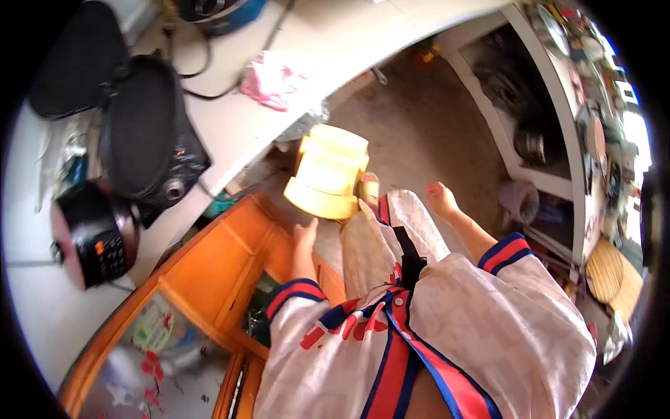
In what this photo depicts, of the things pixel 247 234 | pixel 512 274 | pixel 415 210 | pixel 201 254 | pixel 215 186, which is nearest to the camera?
pixel 512 274

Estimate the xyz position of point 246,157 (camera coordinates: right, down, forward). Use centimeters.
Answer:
(-18.2, -13.1, 43.1)

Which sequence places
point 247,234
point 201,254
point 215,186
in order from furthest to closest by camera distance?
point 247,234
point 201,254
point 215,186

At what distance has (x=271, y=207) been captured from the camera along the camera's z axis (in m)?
1.08

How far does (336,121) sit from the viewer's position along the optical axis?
1.09m

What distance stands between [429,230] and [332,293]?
56.8cm

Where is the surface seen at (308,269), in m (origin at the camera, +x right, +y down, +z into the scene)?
(-0.049, 0.117, 0.483)

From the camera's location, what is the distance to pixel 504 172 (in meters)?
1.15

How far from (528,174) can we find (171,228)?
6.234 ft

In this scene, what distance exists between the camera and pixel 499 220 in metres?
1.34

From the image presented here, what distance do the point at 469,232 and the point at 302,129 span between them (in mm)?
784

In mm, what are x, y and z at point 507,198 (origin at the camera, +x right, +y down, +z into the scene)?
(1291, -141, 1154)

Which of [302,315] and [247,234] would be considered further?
[247,234]

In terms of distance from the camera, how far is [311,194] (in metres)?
0.80

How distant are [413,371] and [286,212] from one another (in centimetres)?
101.3

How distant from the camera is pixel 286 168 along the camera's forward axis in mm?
1124

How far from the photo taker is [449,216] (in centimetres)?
43.0

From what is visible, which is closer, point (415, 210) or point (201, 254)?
point (201, 254)

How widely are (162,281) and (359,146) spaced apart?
882 millimetres

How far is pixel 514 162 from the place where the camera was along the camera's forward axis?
1020mm

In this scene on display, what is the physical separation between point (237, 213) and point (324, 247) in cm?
63.1

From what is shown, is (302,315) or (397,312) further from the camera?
(302,315)

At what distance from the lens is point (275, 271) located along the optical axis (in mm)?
765
